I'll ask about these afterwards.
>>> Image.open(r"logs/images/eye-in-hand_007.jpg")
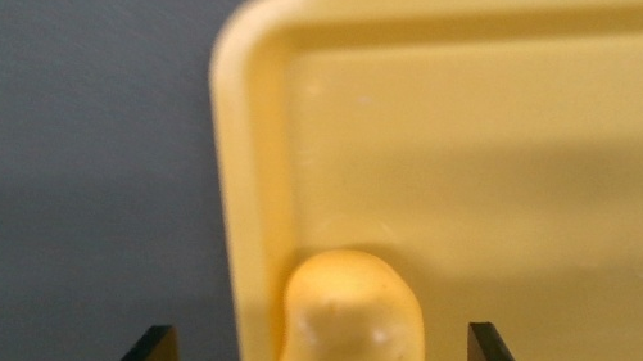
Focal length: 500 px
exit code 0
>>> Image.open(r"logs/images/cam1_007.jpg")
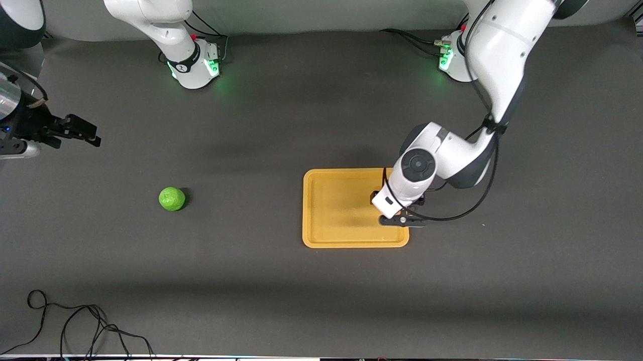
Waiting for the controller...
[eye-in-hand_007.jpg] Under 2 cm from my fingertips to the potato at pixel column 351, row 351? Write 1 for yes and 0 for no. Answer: 0
